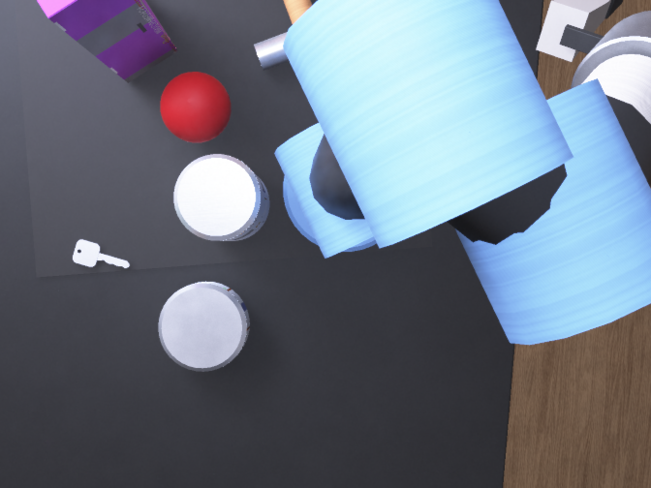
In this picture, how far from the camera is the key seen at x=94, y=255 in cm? The camera is 70.5 centimetres from the key seen at x=94, y=255.
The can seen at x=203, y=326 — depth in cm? The depth is 67.5 centimetres.
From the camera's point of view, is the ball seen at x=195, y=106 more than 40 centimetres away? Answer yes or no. yes
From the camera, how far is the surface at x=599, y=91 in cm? Approximately 32.5 centimetres.
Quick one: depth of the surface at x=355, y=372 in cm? It's about 71.1 centimetres away.
